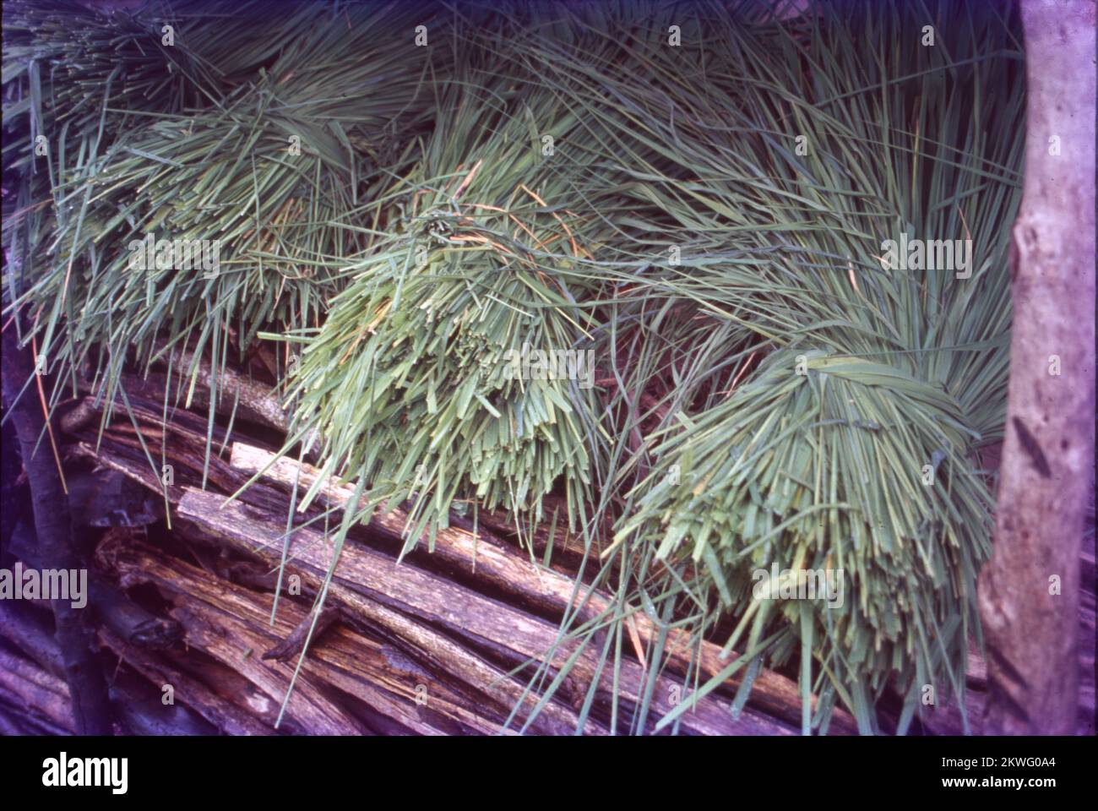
The camera sees the wooden log at column 443, row 605 at a depth of 36 inches.
